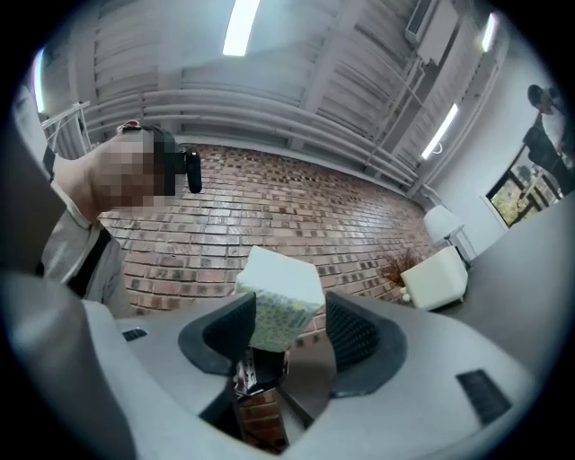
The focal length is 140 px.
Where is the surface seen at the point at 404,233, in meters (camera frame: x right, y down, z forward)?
(1.316, 0.049, 1.254)

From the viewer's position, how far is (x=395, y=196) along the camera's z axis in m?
1.994

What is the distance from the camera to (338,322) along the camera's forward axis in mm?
76

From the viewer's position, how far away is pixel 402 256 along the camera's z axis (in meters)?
0.972

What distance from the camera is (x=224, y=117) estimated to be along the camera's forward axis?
102.9 centimetres

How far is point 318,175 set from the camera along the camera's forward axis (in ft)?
4.306

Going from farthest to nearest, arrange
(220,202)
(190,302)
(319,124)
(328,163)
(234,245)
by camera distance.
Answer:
(328,163) → (319,124) → (220,202) → (234,245) → (190,302)

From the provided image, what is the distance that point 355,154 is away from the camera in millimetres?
1617

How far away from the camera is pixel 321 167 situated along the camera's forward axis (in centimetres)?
148.2

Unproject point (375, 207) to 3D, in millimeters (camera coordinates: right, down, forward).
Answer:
(963, -241, 1342)

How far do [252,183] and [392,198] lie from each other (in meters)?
2.149

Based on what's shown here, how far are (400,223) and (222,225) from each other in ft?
6.014

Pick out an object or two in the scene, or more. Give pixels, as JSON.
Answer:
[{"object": "white box", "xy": [437, 278]}, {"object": "pack", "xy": [278, 292]}]

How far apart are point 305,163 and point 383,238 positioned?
1098mm

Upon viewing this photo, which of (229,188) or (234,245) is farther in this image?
(229,188)

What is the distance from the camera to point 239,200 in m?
0.759

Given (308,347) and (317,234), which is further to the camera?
(317,234)

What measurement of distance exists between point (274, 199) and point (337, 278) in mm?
601
